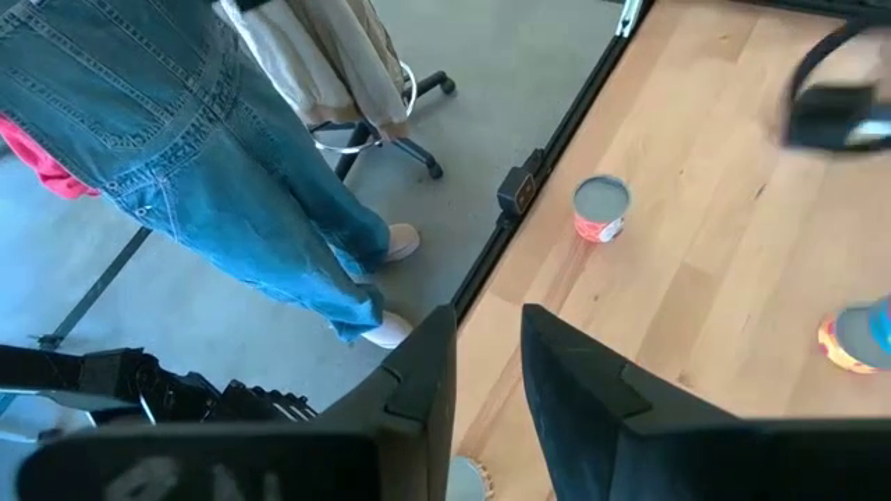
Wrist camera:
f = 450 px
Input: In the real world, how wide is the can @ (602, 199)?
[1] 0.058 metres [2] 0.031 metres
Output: [1]
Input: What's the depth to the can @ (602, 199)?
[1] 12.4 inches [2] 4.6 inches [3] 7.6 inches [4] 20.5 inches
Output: [4]
